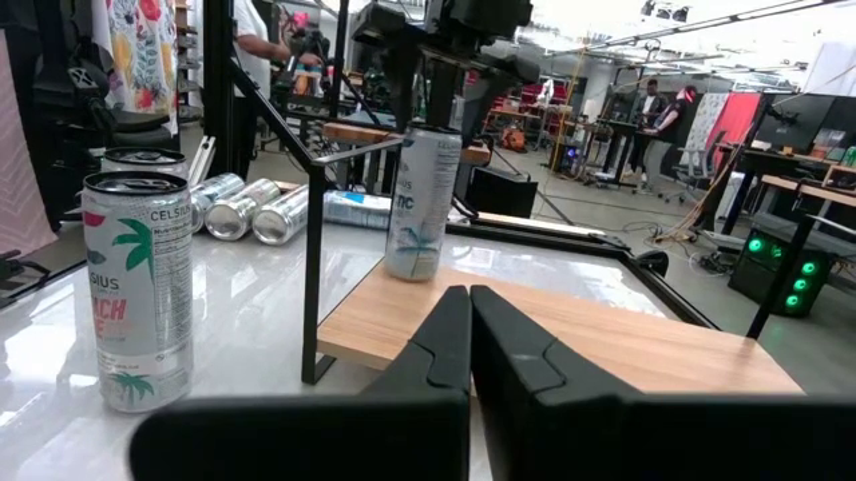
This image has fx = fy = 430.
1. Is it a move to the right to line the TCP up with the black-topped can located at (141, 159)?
no
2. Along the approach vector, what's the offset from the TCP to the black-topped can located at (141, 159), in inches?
about 8.1 in
